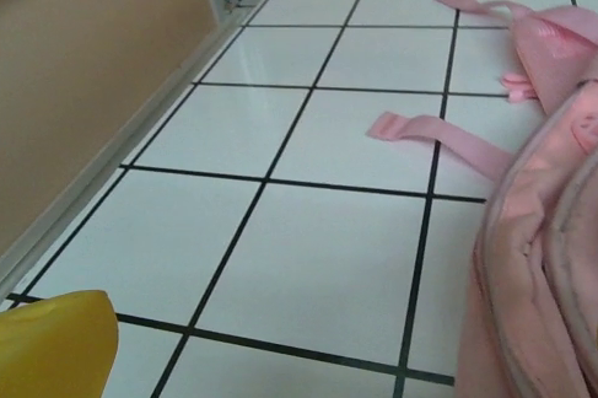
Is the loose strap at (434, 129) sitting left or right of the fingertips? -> Right, as far as I can tell.
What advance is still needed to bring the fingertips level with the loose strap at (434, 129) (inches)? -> 8.1 inches more.
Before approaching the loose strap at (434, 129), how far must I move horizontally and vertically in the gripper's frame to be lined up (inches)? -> Shift 2.0 inches right and 2.2 inches down.
